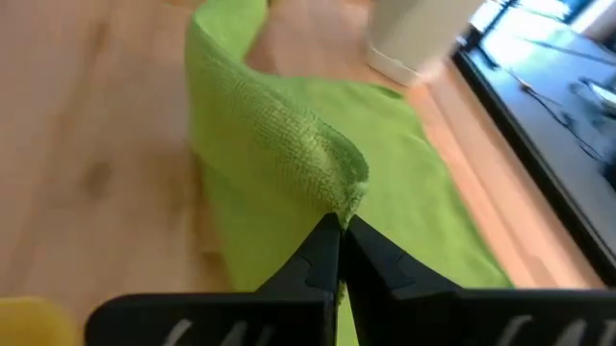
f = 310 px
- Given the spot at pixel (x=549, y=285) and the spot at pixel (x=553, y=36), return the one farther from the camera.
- The spot at pixel (x=553, y=36)
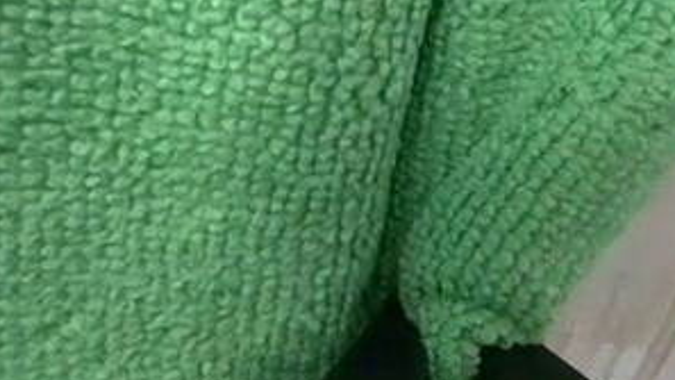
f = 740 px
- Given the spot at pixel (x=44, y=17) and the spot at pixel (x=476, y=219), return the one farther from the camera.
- The spot at pixel (x=476, y=219)
